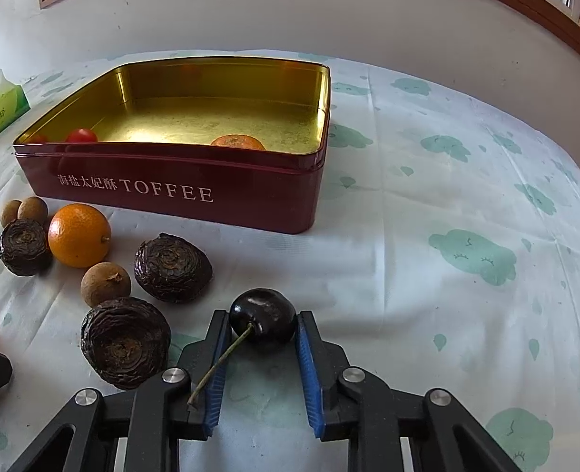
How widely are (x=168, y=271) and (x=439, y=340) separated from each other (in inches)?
5.31

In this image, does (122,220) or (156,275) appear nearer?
(156,275)

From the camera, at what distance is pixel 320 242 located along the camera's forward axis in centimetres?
16.4

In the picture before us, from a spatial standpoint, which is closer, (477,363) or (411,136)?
(477,363)

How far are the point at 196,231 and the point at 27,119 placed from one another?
403 mm

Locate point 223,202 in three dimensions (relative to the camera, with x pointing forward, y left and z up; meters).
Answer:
(0.154, 0.035, 0.018)

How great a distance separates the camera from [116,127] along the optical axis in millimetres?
245

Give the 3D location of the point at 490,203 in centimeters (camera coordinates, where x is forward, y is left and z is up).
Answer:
(20.8, -17.4, 2.9)

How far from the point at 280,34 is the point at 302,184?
1.749 ft

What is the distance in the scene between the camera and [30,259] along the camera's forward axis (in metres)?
0.118

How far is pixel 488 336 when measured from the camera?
0.129 metres

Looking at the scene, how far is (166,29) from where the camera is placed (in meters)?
0.518

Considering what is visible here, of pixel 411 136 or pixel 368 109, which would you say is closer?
pixel 411 136

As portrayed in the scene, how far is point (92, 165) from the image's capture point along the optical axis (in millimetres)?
143

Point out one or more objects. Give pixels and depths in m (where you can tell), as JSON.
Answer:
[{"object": "dark cherry", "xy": [262, 313], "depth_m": 0.110}, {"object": "small red fruit", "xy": [81, 135]}, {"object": "red toffee tin", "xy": [179, 188], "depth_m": 0.151}]

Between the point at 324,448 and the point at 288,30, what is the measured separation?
64.4 centimetres

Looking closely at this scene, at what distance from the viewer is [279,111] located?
27.0 centimetres

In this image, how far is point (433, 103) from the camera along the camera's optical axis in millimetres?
346
